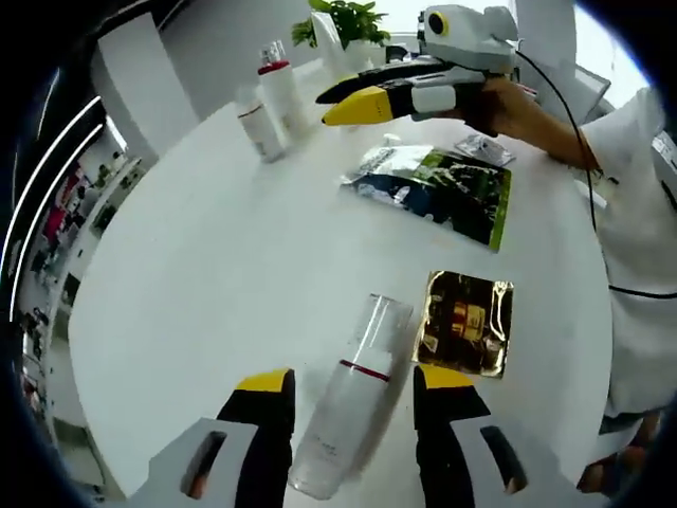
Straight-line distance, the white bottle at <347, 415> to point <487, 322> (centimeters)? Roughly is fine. 10 cm.
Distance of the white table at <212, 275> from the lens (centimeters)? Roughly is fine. 18 cm.
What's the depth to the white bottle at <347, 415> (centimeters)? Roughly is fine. 9 cm.
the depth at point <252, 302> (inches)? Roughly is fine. 6 in.
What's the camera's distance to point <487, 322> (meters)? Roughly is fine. 0.12 m.
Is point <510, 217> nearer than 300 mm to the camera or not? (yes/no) Yes.
